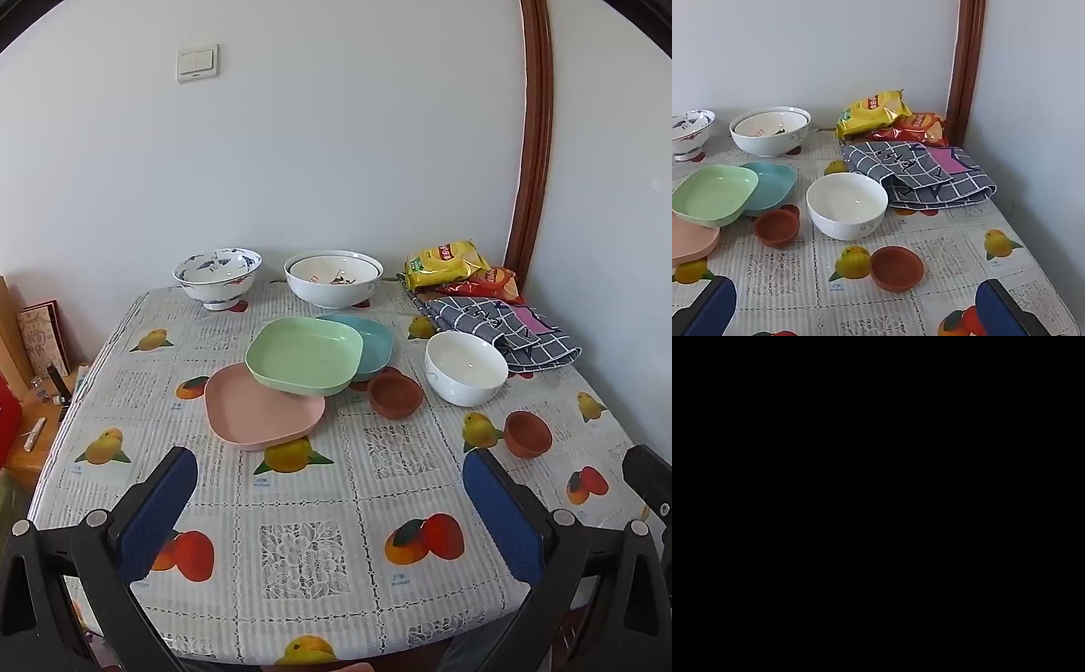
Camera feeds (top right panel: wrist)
How far apart are the small brown bowl at [897, 267] and the spot at pixel [1070, 174] in real space, point to point? Tell me briefly.
Answer:
15.7 in
Less than 7 in from the camera: is that where the small brown bowl at [897, 267] is?
Answer:
No
How far back from the lens is the spot at pixel [1025, 159]? Tell me briefly.
Answer:
Around 23.8 in.
The spot at pixel [883, 78] farther than the spot at pixel [1035, 312] by? Tell me briefly.
Answer:
The spot at pixel [883, 78] is 17.7 in farther back.
Say the depth of the spot at pixel [762, 275]. Tell me briefly.
Answer:
Its depth is about 13.5 in.
For this image, determine the depth of the spot at pixel [1047, 199]. Tell me briefly.
Answer:
Roughly 21.3 in.
